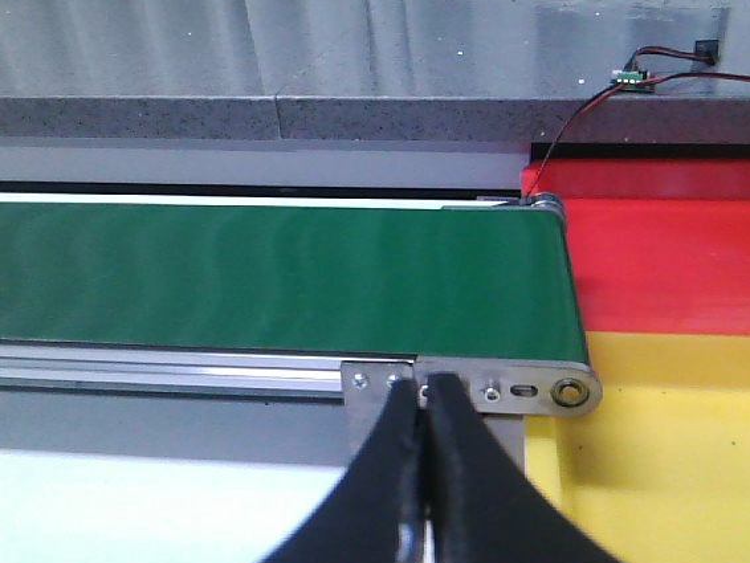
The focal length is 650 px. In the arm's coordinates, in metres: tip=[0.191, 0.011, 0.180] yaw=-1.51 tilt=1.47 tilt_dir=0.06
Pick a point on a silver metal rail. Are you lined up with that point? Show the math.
Silver metal rail: at (171, 371)
Spot straight below the gripper: below the picture
Gap right in the picture ≈ -0.124 m
Gap up in the picture ≈ 0.156 m
Picture right, in the arm's axes = (cos(yaw), sin(yaw)) = (cos(-1.51), sin(-1.51)) = (0.061, -0.998)
Picture up, in the arm's axes = (-sin(yaw), cos(yaw)) = (0.998, 0.061)
Move = gap right × picture right + gap up × picture up = -0.124 × (0.061, -0.998) + 0.156 × (0.998, 0.061) = (0.148, 0.133) m
Target = tip + move = (0.191, 0.011) + (0.148, 0.133) = (0.339, 0.144) m
Length of the move = √(0.148² + 0.133²) = 0.199 m
Lined up (within 0.02 m)? 0.199 ≥ 0.02, so no
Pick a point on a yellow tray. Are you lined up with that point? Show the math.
Yellow tray: at (714, 464)
Spot straight below the gripper: below the picture
Gap right in the picture ≈ 0.129 m
Gap up in the picture ≈ 0.148 m
Picture right, in the arm's axes = (cos(yaw), sin(yaw)) = (cos(-1.51), sin(-1.51)) = (0.061, -0.998)
Picture up, in the arm's axes = (-sin(yaw), cos(yaw)) = (0.998, 0.061)
Move = gap right × picture right + gap up × picture up = 0.129 × (0.061, -0.998) + 0.148 × (0.998, 0.061) = (0.156, -0.120) m
Target = tip + move = (0.191, 0.011) + (0.156, -0.120) = (0.347, -0.109) m
Length of the move = √(0.156² + (-0.120)²) = 0.197 m
Lined up (within 0.02 m)? 0.197 ≥ 0.02, so no
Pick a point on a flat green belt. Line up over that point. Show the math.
Flat green belt: at (278, 278)
Spot straight below the gripper: below the picture
Gap right in the picture ≈ -0.085 m
Gap up in the picture ≈ 0.218 m
Picture right, in the arm's axes = (cos(yaw), sin(yaw)) = (cos(-1.51), sin(-1.51)) = (0.061, -0.998)
Picture up, in the arm's axes = (-sin(yaw), cos(yaw)) = (0.998, 0.061)
Move = gap right × picture right + gap up × picture up = -0.085 × (0.061, -0.998) + 0.218 × (0.998, 0.061) = (0.212, 0.098) m
Target = tip + move = (0.191, 0.011) + (0.212, 0.098) = (0.403, 0.109) m
Length of the move = √(0.212² + 0.098²) = 0.234 m
Lined up before moving (within 0.02 m)? 0.234 ≥ 0.02, so no
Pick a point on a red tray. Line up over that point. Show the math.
Red tray: at (714, 265)
Spot straight below the gripper: below the picture
Gap right in the picture ≈ 0.200 m
Gap up in the picture ≈ 0.330 m
Picture right, in the arm's axes = (cos(yaw), sin(yaw)) = (cos(-1.51), sin(-1.51)) = (0.061, -0.998)
Picture up, in the arm's axes = (-sin(yaw), cos(yaw)) = (0.998, 0.061)
Move = gap right × picture right + gap up × picture up = 0.200 × (0.061, -0.998) + 0.330 × (0.998, 0.061) = (0.342, -0.179) m
Target = tip + move = (0.191, 0.011) + (0.342, -0.179) = (0.533, -0.168) m
Length of the move = √(0.342² + (-0.179)²) = 0.386 m
Lined up before moving (within 0.02 m)? 0.386 ≥ 0.02, so no
